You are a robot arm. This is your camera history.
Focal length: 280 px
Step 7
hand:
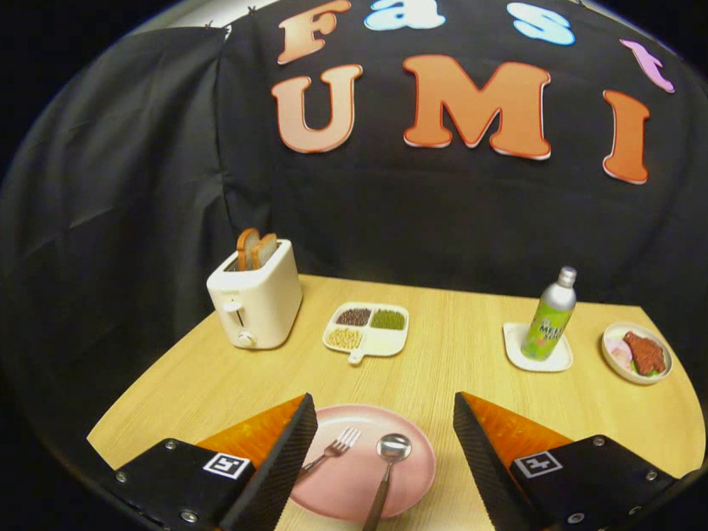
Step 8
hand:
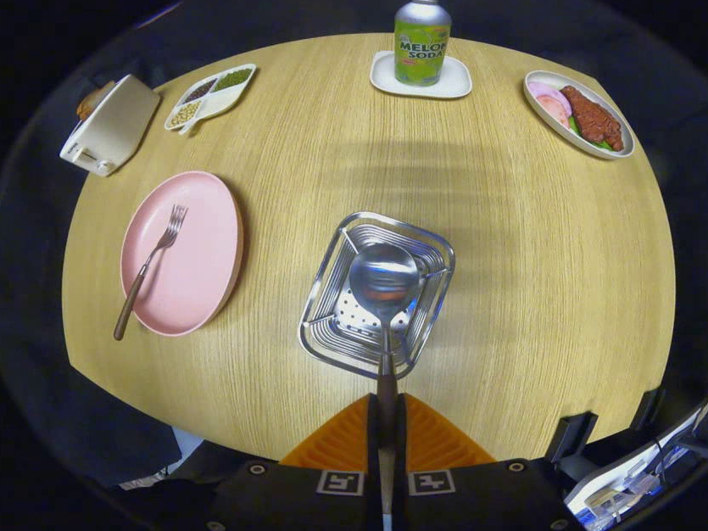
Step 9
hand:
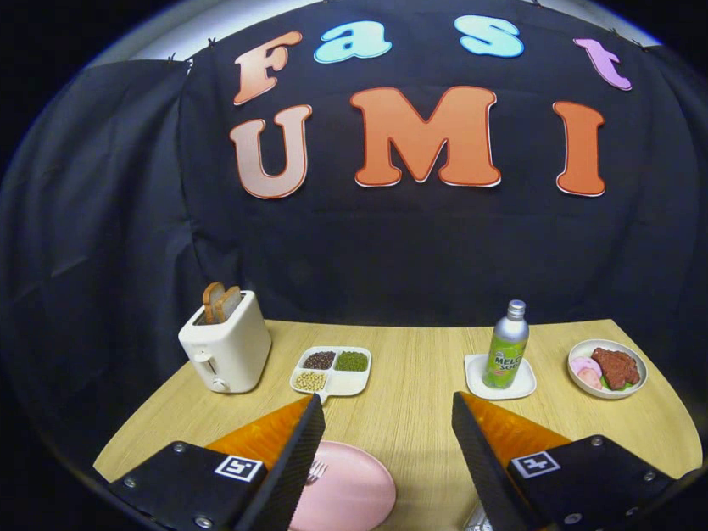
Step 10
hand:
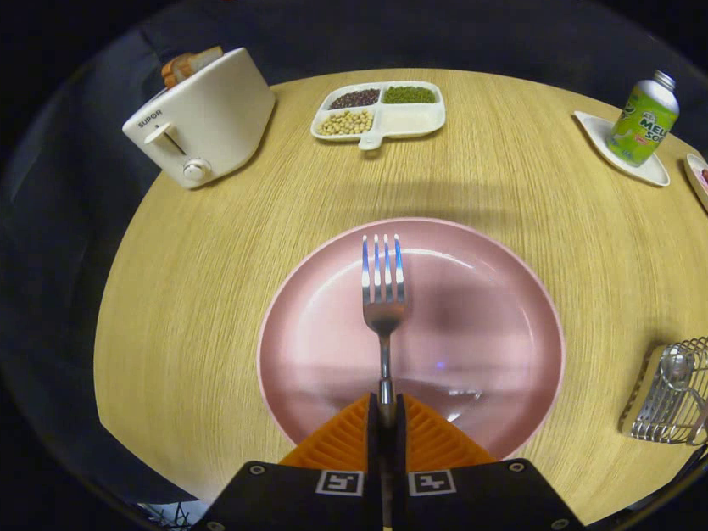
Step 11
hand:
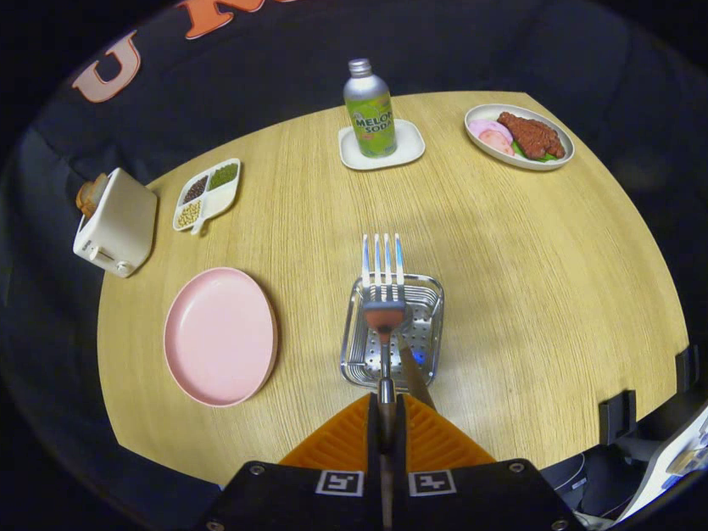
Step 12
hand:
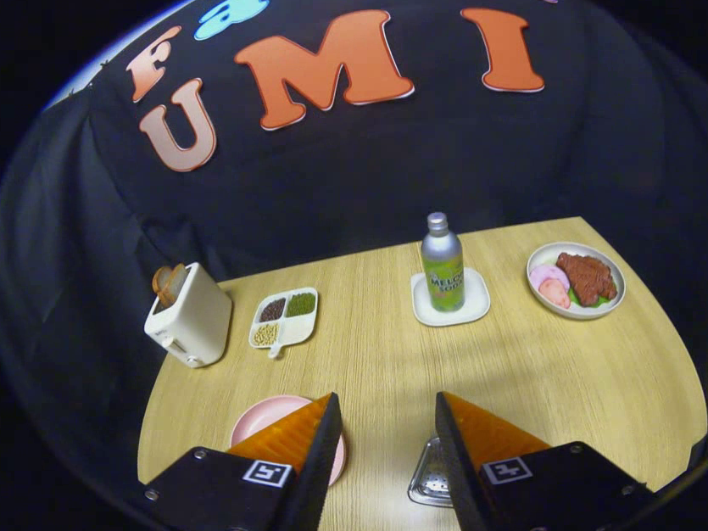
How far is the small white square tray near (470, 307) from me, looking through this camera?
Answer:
44.8 cm
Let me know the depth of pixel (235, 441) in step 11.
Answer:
27.6 cm
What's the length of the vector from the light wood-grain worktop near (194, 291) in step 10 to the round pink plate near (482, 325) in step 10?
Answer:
26.7 cm
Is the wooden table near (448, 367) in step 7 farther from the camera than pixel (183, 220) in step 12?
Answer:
no
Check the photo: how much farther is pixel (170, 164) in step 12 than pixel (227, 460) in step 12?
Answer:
58.6 cm
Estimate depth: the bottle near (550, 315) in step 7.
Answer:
34.7 cm
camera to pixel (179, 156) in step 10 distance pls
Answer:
24.9 cm
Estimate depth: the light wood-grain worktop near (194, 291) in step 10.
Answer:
25.2 cm
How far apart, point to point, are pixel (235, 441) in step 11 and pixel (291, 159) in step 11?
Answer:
53.4 cm
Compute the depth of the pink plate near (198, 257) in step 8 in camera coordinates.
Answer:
28.7 cm
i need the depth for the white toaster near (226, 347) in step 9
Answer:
44.0 cm
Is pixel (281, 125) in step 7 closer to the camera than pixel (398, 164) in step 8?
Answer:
no
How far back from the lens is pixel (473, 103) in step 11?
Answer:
45.5 cm
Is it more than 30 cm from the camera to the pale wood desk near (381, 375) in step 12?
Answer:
yes
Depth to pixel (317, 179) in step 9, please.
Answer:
71.0 cm
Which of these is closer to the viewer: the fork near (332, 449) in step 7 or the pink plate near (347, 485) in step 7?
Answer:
the pink plate
